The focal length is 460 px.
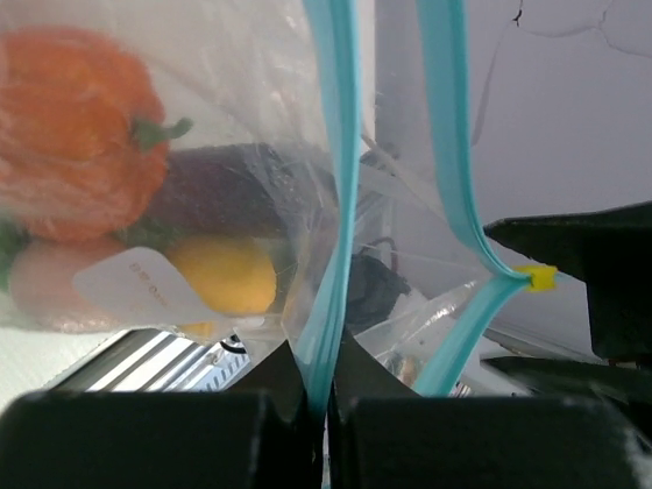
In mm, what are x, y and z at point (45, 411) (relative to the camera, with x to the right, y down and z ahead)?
(-21, 13, 34)

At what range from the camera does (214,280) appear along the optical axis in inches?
9.82

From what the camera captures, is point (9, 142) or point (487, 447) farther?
point (9, 142)

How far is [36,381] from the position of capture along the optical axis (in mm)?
327

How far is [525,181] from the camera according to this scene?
2.116 feet

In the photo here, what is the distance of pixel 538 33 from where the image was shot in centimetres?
54.5

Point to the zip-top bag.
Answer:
(246, 56)

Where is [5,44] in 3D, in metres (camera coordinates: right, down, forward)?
(-0.163, -0.101, 0.232)

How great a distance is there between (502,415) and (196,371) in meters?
0.47

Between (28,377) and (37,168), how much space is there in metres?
0.17

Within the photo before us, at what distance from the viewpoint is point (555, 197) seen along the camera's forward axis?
63.3 centimetres

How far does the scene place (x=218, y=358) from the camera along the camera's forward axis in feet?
1.62

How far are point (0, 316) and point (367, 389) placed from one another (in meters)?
0.30

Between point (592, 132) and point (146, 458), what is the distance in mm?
652

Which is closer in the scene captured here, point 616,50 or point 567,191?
point 616,50

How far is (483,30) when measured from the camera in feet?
1.89

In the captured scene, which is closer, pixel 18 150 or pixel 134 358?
pixel 18 150

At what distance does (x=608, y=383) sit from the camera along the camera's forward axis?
0.19 meters
